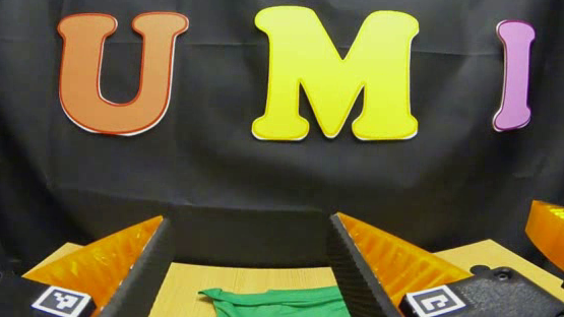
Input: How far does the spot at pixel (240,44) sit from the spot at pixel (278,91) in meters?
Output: Approximately 0.131 m.
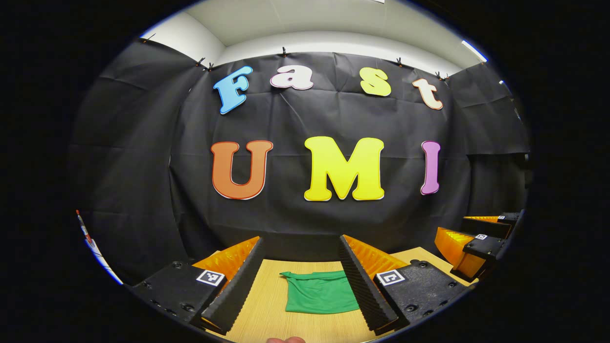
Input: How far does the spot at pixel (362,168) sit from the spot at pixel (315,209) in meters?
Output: Approximately 0.266 m.
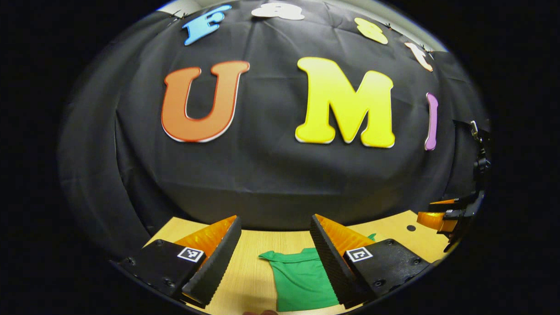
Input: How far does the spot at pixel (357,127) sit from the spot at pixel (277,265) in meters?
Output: Approximately 0.470 m.
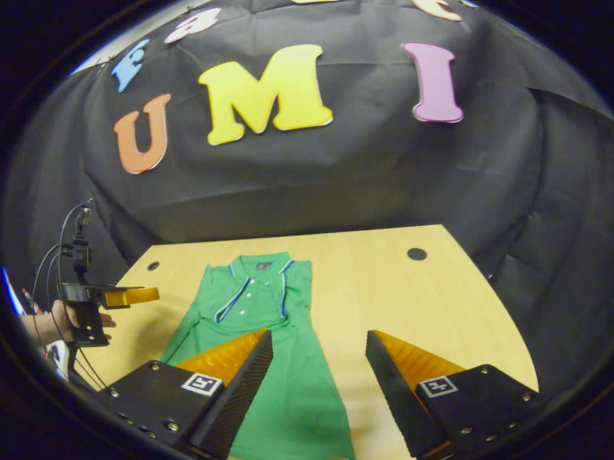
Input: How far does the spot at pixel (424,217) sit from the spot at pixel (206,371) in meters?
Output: Approximately 0.680 m.
